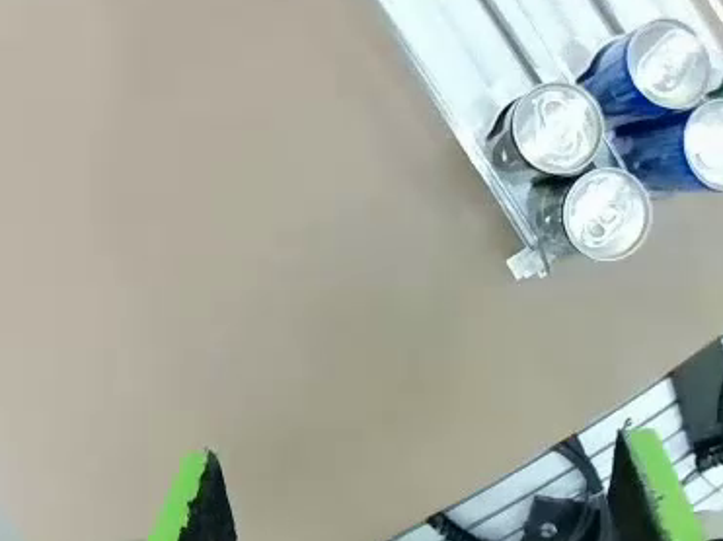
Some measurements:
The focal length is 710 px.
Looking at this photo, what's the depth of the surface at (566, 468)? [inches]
26.1 inches.

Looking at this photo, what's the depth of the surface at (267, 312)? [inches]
20.2 inches.

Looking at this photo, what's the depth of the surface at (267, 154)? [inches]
19.8 inches.

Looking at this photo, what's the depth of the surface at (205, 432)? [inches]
20.7 inches.

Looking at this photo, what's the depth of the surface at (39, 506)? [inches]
21.2 inches.

